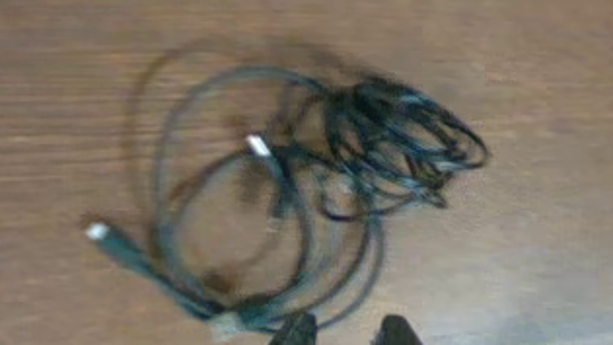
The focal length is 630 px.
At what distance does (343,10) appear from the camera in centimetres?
39.3

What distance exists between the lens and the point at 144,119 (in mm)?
364

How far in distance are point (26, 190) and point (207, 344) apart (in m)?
0.13

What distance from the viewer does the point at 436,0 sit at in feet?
1.33

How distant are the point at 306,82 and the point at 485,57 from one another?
0.12 m

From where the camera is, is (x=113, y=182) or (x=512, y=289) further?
(x=512, y=289)

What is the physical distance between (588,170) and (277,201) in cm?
21.7

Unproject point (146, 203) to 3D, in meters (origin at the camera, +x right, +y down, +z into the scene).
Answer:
(-0.087, 0.016, 0.362)

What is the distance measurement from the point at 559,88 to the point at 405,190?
5.32 inches

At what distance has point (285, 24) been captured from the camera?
38.4 centimetres

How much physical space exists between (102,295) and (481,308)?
225 mm

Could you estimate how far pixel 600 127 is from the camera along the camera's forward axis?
42.6 centimetres

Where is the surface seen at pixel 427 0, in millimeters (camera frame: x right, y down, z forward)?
(80, -113, 405)

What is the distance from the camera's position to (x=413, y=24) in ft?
1.32

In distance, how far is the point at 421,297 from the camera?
391 mm

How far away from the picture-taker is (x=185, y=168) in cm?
36.7

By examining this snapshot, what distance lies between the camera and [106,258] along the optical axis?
0.36 metres

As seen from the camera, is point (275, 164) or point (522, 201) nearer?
point (275, 164)

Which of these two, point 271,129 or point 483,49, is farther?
point 483,49

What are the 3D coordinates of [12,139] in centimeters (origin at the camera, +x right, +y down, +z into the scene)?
(-15.5, -1.8, 35.0)

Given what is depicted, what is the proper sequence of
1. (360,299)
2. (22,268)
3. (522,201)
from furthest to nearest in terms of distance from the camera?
(522,201)
(360,299)
(22,268)

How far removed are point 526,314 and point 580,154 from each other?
4.52 inches

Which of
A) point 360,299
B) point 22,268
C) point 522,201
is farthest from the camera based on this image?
point 522,201
